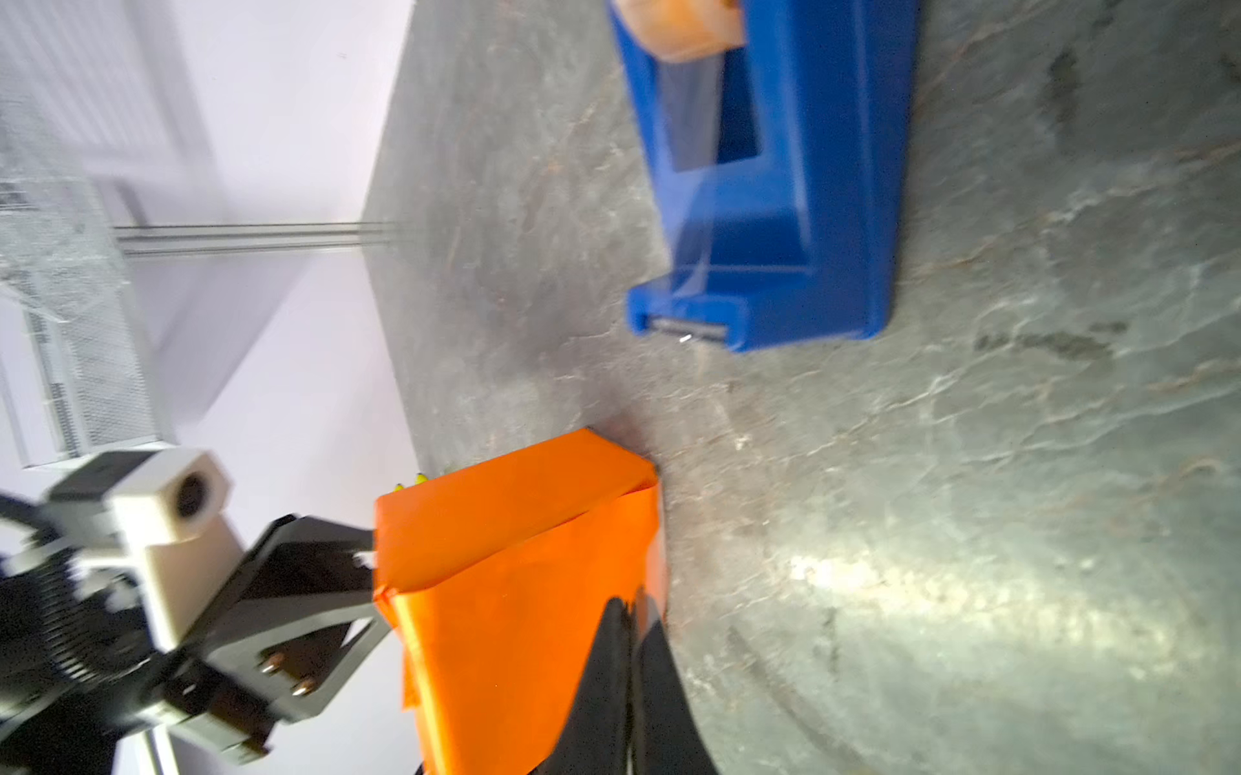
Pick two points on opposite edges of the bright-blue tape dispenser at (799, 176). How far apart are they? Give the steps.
Real size ≈ 7.0 cm
Endpoints: (650, 176), (904, 176)
Apparent size = 904 − 650 = 254 px
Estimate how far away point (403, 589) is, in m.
0.167
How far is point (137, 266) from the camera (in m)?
0.642
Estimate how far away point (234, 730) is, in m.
0.206
